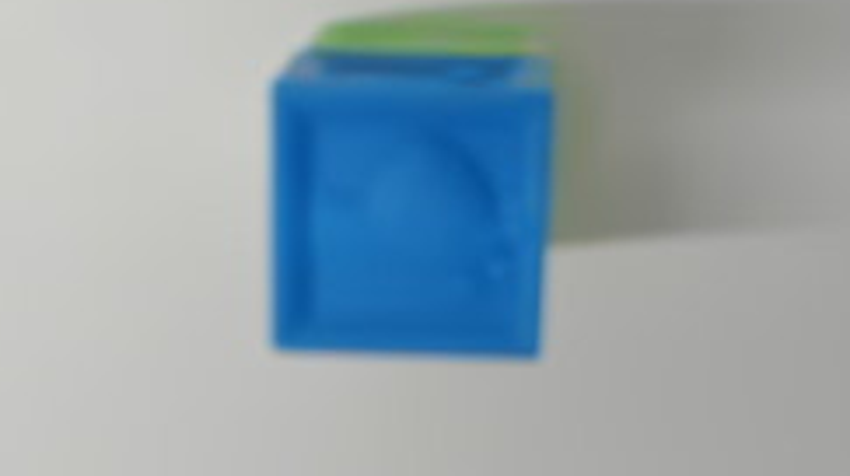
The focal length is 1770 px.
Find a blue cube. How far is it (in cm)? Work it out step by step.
Location: (411, 159)
Endpoints: (278, 199), (551, 208)
Apparent size = √((551 - 278)² + (208 - 199)²) = 273 px
Actual size ≈ 5.2 cm
Distance from the camera = focal length × actual size / apparent size = 1770 × 5.2 / 273 = 33.7 cm
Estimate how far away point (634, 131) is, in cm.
43.5
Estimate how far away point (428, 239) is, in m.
0.342
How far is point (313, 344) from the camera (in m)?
0.347
